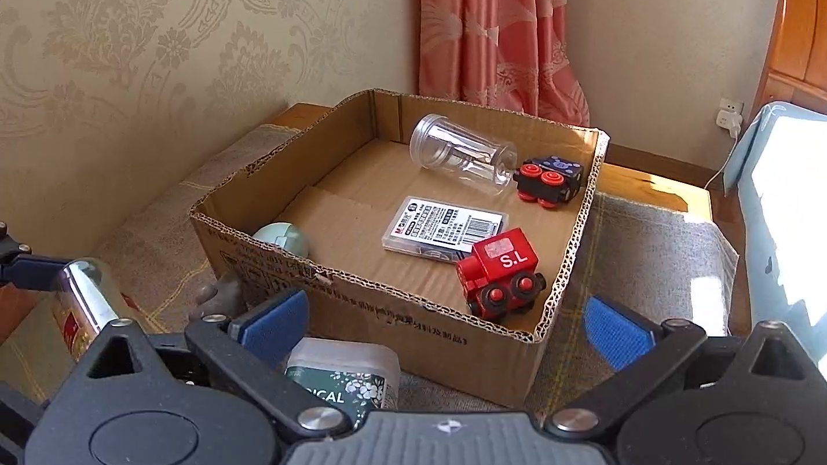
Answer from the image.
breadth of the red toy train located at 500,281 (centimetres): 5.1
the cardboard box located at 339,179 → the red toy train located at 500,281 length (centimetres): 21.3
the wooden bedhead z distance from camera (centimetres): 90.2
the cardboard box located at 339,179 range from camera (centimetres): 41.5
